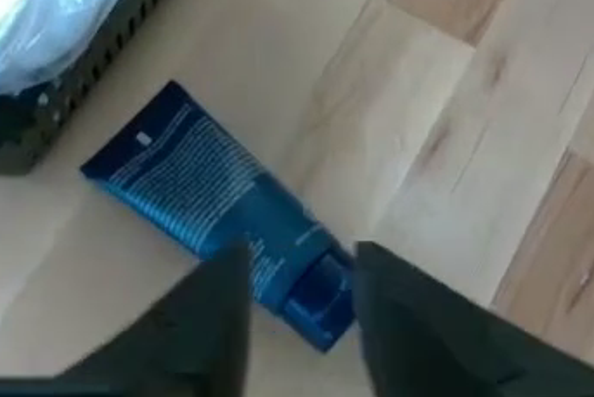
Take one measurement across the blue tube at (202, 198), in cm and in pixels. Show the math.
Physical size ~ 10.3 cm
Opposite edges: (127, 125), (342, 334)
Size in the image = sqrt((342 - 127)**2 + (334 - 125)**2) = 300 px
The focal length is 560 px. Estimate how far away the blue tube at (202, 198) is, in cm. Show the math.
Distance from the camera = focal length * physical size / size in the image = 560 * 10.3 / 300 = 19.2 cm
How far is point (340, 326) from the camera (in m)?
0.164
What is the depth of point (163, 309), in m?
0.075
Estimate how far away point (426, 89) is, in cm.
20.6
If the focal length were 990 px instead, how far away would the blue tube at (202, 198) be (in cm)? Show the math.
Distance from the camera = focal length * physical size / size in the image = 990 * 10.3 / 300 = 34.0 cm
